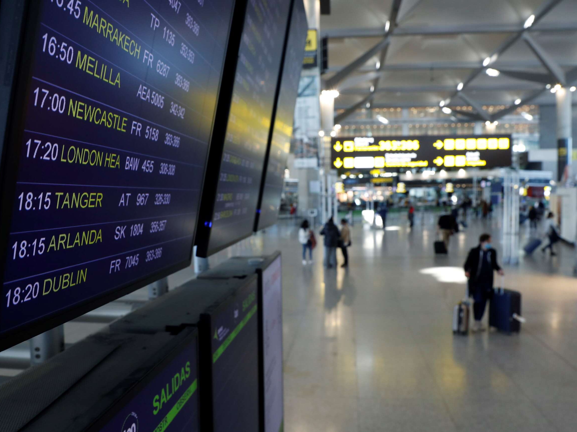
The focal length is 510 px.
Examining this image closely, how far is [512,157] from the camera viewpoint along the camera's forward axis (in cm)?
1923

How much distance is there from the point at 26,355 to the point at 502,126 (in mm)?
76243

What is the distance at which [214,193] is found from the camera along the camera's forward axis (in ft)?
9.04

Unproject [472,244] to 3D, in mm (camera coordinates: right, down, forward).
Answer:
(7740, 1199, 21616)

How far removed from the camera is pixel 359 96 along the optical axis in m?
55.1

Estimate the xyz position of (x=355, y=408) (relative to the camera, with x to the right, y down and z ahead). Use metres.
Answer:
(0.72, 2.08, 5.51)

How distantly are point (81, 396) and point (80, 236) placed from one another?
0.43 metres

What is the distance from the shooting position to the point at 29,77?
1.04 metres

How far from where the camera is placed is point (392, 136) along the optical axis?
1915 cm

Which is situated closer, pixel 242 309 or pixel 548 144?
pixel 242 309

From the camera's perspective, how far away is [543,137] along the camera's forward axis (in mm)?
52435

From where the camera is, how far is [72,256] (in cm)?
138

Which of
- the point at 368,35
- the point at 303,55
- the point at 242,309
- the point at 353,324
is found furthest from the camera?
the point at 368,35

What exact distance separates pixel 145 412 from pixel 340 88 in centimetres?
4305

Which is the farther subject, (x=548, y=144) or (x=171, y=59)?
(x=548, y=144)

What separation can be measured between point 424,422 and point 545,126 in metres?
55.5

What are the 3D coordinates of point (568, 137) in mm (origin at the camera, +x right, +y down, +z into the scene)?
(20681, -5805, 38094)

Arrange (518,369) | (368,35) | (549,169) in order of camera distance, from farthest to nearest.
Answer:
(549,169), (368,35), (518,369)

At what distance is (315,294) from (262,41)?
8.76 meters

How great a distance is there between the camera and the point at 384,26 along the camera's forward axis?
32.5m

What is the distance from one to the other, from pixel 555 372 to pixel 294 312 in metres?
4.53

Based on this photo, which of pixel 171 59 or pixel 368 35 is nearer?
pixel 171 59

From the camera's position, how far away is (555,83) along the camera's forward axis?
37.8 metres
